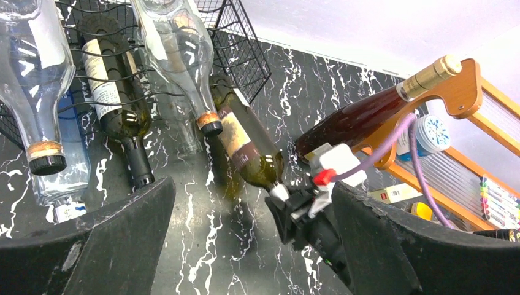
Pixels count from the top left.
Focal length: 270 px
I need to move sideways to line up with the white label at x=71, y=211, and the move is 230 mm left.
Seen from the wrist camera, the bottle at x=356, y=120 is offset from the fingertips by 170 mm right.
In the gripper's forward direction, the gap from the tips to the bottle at x=356, y=120 measures 237 mm.
